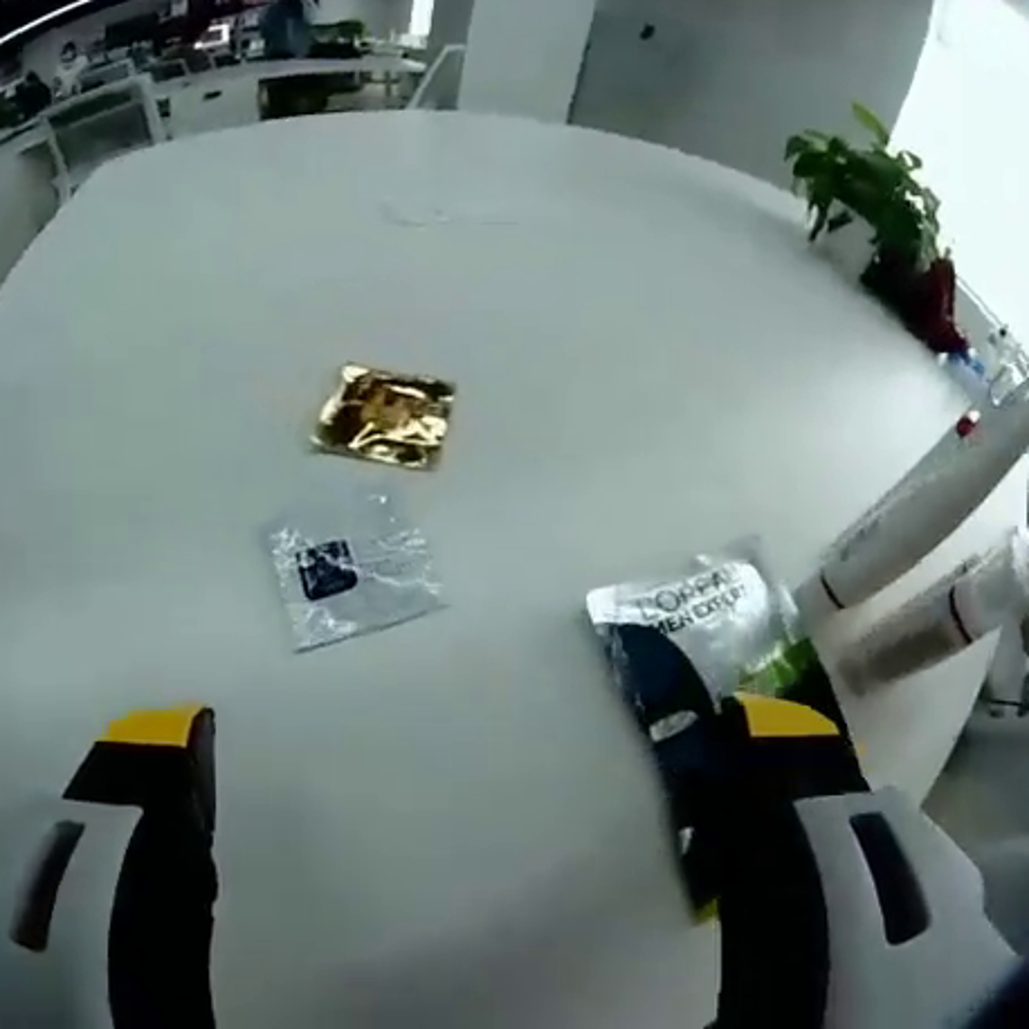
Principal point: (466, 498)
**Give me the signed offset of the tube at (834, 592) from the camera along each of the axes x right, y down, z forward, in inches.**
(6.9, 1.9, 6.7)

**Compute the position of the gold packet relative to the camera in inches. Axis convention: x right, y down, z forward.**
(-1.5, -1.5, 9.4)

